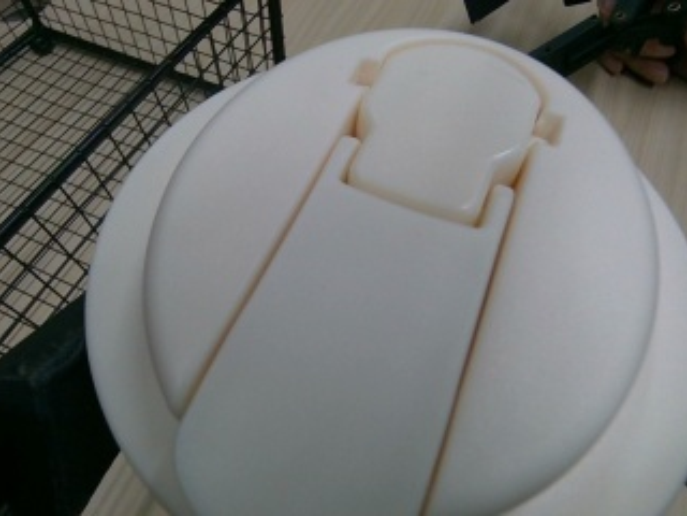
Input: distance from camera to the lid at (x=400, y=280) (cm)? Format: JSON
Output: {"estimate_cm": 5.8}
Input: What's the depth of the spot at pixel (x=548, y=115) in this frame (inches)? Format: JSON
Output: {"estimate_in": 2.8}
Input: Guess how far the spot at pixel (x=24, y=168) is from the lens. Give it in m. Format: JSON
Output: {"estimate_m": 0.277}
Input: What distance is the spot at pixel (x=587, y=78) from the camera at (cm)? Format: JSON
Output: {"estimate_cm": 33.1}
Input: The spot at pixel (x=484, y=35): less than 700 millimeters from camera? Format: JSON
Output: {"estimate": true}
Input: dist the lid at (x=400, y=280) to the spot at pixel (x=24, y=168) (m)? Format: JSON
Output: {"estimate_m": 0.303}
